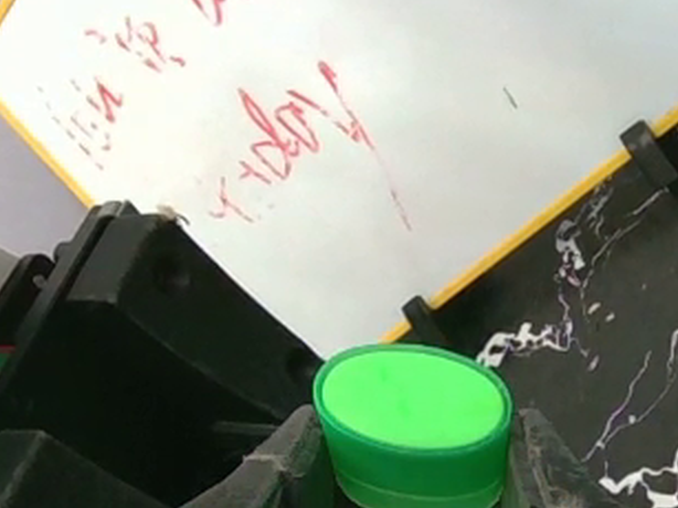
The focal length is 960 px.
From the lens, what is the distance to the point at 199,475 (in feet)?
0.623

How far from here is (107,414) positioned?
0.176 m

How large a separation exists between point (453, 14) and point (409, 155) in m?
0.074

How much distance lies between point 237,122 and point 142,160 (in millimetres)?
69

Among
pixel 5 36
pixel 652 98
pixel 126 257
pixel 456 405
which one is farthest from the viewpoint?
pixel 5 36

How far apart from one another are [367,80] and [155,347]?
1.047 ft

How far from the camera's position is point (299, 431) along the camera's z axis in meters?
0.134

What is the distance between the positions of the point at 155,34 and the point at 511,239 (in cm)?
21.1

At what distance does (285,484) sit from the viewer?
11.7cm

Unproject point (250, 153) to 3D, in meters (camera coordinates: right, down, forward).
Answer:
(-0.045, -0.052, 0.521)

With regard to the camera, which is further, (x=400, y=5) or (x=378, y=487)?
(x=400, y=5)

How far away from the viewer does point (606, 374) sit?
436 mm

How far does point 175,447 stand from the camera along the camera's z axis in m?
0.186

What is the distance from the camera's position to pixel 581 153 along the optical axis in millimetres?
437

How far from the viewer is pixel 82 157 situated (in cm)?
57.2

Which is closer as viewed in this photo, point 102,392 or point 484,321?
point 102,392

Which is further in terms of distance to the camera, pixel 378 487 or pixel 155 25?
pixel 155 25

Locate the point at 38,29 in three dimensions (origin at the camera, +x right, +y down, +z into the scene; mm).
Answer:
(-159, -120, 549)

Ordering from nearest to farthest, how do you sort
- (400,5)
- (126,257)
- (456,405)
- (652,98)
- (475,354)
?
(456,405)
(126,257)
(652,98)
(400,5)
(475,354)

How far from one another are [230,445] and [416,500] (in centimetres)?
7.1

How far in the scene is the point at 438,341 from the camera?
494 mm

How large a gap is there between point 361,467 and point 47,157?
496 mm

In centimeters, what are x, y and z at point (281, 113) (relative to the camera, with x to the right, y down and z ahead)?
(-2.7, -7.1, 50.2)
